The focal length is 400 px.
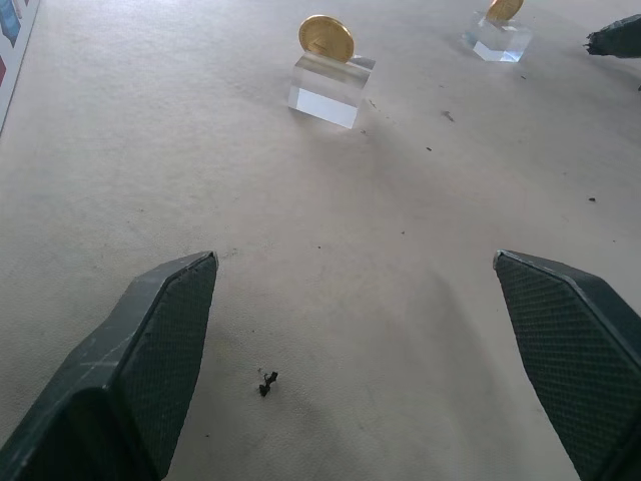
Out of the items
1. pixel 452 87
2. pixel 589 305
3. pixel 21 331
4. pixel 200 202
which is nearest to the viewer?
pixel 589 305

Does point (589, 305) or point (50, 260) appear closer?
point (589, 305)

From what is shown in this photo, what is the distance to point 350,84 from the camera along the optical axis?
166mm

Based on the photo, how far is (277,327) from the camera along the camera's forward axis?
109 millimetres

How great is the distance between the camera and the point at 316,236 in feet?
0.432

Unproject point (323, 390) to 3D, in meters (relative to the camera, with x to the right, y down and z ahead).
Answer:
(0.001, 0.038, 0.101)

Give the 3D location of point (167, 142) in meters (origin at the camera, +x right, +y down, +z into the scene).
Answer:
(-0.057, -0.037, 0.146)

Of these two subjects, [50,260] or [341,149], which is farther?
[341,149]

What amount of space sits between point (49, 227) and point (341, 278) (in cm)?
8.7

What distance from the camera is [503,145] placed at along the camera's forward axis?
0.637 feet

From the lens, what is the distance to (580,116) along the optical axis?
234mm

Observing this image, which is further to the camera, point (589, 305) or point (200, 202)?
point (200, 202)

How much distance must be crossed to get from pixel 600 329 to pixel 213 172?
0.396ft

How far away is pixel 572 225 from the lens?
16.2 cm

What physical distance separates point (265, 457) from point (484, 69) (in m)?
0.255

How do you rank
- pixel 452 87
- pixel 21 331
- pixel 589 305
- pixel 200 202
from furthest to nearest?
1. pixel 452 87
2. pixel 200 202
3. pixel 21 331
4. pixel 589 305

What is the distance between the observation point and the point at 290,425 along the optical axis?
94 millimetres

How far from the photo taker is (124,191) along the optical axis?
0.127 m

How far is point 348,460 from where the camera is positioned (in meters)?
0.092

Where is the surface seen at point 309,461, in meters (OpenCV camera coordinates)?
(-0.002, 0.050, 0.090)

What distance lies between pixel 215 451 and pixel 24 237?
8.0 centimetres

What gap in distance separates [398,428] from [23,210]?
0.400 ft
